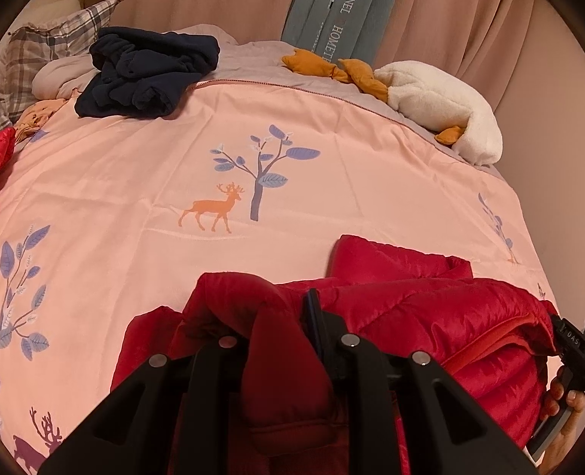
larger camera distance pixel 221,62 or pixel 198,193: pixel 221,62
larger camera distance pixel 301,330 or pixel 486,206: pixel 486,206
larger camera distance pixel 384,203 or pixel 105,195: pixel 384,203
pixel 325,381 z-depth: 66 mm
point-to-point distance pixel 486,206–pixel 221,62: 826 mm
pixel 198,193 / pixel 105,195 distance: 117 mm
